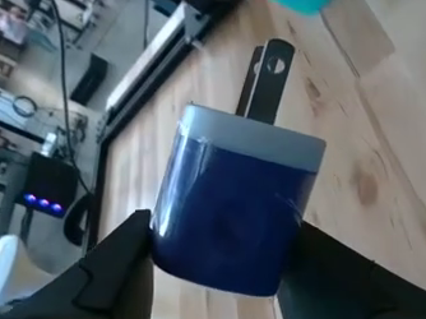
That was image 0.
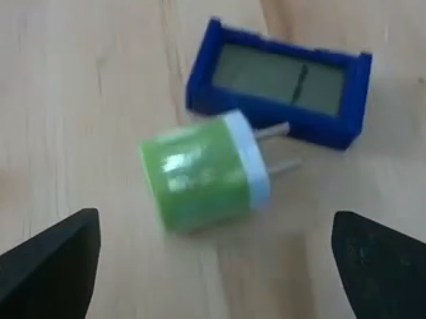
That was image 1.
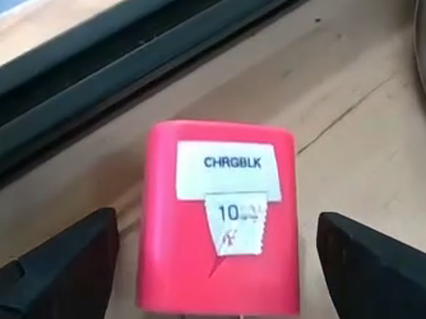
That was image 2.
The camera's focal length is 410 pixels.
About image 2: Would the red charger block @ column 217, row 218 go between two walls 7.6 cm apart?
Yes
